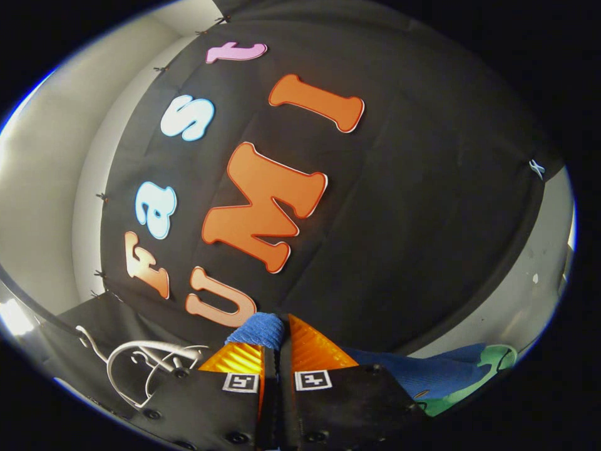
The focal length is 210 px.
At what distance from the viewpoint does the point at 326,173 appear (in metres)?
0.551

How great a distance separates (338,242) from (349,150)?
0.312 meters

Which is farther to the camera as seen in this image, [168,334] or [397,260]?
[168,334]

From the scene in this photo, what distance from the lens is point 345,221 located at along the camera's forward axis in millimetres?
581

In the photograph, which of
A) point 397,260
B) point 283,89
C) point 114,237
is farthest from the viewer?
point 114,237

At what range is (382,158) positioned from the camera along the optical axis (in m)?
0.531

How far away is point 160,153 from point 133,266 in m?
0.627

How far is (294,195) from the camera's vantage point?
56.9 cm

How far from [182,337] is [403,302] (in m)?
1.082

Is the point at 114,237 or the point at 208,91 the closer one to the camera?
the point at 208,91

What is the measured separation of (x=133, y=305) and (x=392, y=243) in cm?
136.1

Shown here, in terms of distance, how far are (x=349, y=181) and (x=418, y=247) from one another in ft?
1.130

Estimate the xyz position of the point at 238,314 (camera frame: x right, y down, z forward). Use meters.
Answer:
(-0.233, 0.398, 0.690)

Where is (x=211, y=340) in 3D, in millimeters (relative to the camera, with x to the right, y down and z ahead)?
(-422, 653, 768)

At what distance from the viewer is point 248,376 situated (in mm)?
58

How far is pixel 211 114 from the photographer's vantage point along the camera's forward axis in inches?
20.70

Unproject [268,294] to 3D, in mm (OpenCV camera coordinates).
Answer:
(-104, 270, 650)

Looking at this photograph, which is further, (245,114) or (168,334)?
(168,334)

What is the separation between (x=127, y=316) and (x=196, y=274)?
71.7 cm

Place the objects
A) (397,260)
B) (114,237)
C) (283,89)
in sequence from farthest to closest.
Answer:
(114,237) → (397,260) → (283,89)

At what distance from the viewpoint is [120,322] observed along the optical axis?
630 millimetres

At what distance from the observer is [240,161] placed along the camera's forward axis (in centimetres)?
55.5

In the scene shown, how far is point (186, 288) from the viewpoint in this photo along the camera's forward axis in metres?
0.679
